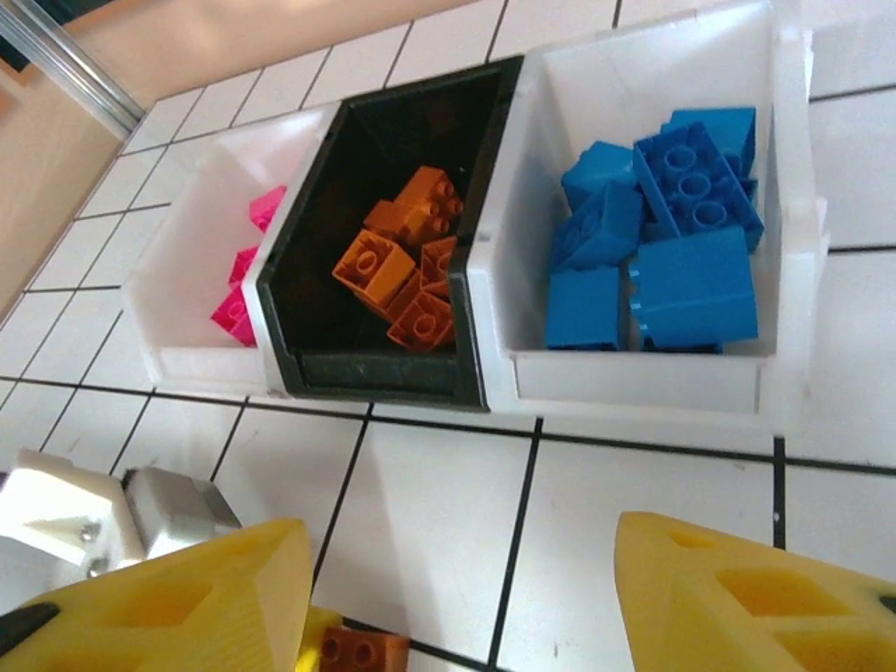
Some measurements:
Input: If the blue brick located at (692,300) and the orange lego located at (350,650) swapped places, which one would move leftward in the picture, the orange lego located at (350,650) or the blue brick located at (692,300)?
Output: The blue brick
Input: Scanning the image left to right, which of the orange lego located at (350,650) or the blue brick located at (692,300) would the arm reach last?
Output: The blue brick
